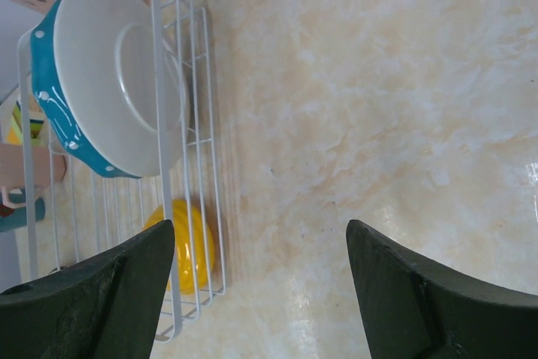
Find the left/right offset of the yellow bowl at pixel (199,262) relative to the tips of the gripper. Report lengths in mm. I'd say 79 millimetres to the left.
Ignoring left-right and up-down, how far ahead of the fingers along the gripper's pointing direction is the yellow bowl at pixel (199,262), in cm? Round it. About 10 centimetres, forward only.
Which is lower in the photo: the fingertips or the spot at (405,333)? The spot at (405,333) is lower in the photo.
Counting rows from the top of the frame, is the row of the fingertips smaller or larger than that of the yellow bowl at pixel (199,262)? The row number is smaller for the fingertips.
